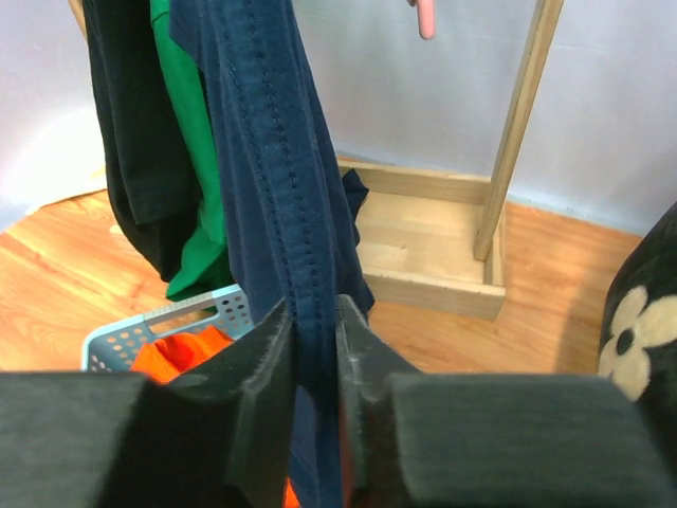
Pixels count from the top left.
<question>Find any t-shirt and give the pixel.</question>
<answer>(277,159)</answer>
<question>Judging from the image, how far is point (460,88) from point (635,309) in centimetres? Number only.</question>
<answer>42.7</answer>
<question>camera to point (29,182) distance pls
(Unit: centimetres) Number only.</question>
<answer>77.5</answer>
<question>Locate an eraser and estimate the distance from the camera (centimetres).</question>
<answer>No eraser visible.</answer>
